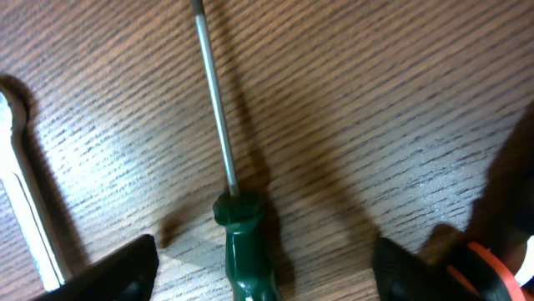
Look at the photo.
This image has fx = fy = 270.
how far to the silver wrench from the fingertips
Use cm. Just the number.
8.8
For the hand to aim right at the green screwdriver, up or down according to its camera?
up
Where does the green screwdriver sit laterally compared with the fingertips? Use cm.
left 0.7
